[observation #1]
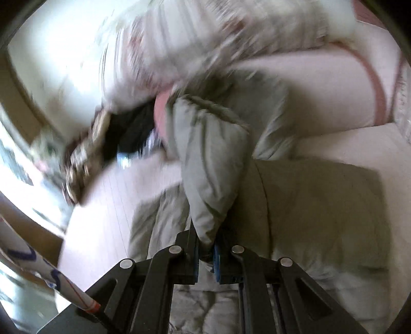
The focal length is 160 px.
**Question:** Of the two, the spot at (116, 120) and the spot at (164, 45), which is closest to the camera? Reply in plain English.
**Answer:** The spot at (164, 45) is in front.

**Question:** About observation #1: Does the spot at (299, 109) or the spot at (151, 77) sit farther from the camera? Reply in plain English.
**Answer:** I'd go with the spot at (151, 77).

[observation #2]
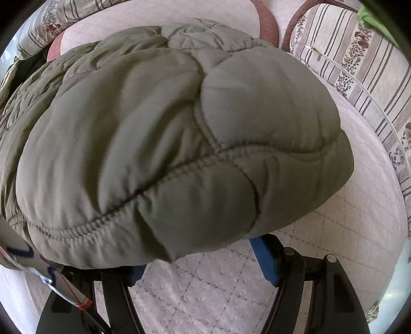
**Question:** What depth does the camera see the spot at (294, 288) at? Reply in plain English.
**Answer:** About 47 millimetres from the camera.

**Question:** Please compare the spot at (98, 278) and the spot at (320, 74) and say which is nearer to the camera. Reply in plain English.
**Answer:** The spot at (98, 278) is in front.

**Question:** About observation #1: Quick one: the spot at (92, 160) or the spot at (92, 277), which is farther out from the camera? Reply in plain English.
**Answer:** I think the spot at (92, 160).

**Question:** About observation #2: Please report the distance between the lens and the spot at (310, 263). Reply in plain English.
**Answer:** Looks like 64 millimetres.

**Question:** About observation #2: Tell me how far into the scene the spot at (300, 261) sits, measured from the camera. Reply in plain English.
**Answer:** The depth is 63 millimetres.

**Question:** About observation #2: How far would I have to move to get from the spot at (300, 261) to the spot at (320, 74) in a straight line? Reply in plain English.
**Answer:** About 554 millimetres, straight-line.

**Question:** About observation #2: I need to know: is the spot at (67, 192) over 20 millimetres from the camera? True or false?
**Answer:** true

